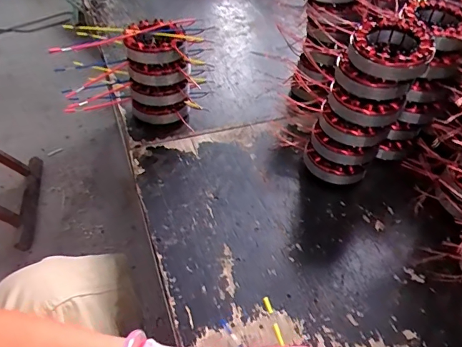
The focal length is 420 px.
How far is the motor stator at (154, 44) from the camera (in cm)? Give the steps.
Opposite edges: (122, 41), (184, 41)
True span ≈ 8.8 cm
Span in pixels = 184 − 122 = 62 px
Distance from the camera = focal length × true span / span in pixels = 420 × 8.8 / 62 = 59.6 cm
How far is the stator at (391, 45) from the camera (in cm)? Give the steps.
Opposite edges: (347, 49), (435, 49)
True span ≈ 9.8 cm
Span in pixels = 435 − 347 = 88 px
Distance from the camera = focal length × true span / span in pixels = 420 × 9.8 / 88 = 46.8 cm
